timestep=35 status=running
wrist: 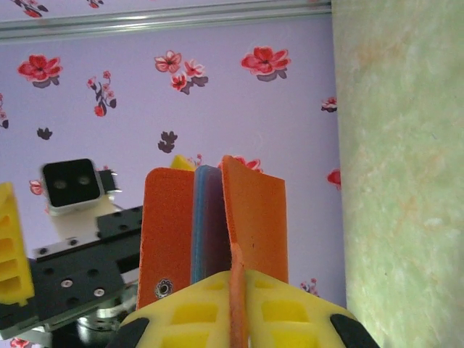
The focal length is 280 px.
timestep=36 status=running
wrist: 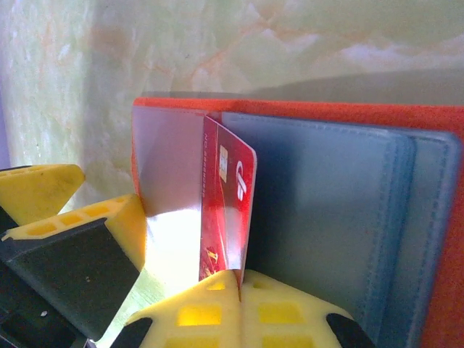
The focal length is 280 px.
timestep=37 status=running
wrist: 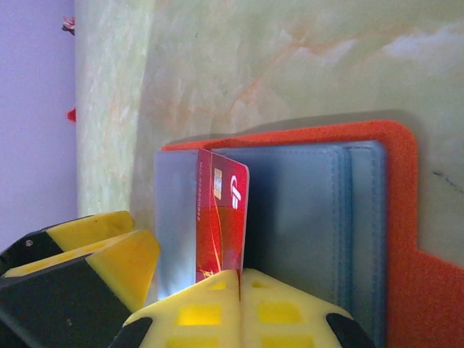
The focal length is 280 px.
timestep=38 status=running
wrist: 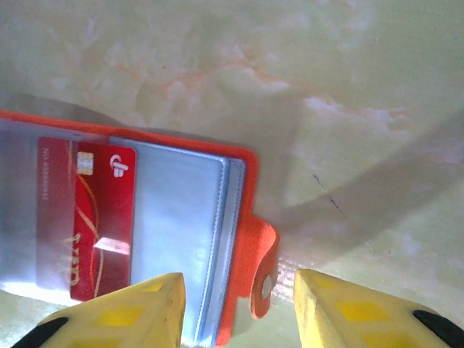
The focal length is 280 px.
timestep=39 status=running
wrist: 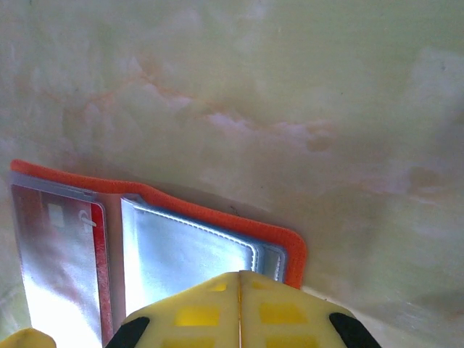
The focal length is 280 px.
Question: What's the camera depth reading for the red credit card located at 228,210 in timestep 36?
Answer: about 9.9 cm

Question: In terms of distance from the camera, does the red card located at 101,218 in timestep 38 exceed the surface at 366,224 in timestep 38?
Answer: yes

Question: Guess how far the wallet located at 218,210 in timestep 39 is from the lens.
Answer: about 10.7 cm

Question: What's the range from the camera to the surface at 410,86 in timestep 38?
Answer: about 11.0 cm

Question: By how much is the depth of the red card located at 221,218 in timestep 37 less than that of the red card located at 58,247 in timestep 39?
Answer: 3.2 cm

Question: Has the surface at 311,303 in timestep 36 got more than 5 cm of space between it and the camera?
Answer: yes

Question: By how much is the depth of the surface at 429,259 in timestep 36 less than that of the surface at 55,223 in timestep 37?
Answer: 49.7 cm

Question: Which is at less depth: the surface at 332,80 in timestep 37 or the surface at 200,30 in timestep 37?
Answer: the surface at 332,80 in timestep 37

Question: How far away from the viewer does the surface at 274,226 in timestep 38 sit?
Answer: about 13.1 cm

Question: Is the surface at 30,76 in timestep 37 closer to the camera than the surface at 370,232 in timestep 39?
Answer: no

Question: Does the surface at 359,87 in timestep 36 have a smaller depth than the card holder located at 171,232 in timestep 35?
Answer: yes

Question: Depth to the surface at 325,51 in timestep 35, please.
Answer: about 68.1 cm

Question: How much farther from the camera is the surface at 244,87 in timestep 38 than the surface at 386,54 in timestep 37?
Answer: 5.8 cm

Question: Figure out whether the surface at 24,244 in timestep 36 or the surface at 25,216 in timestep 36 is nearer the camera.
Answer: the surface at 24,244 in timestep 36

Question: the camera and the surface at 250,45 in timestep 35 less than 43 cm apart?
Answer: no

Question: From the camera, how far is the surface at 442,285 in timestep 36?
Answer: about 6.3 cm

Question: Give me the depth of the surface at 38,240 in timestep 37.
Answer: about 20.7 cm

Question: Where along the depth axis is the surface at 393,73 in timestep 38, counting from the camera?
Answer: about 11.1 cm

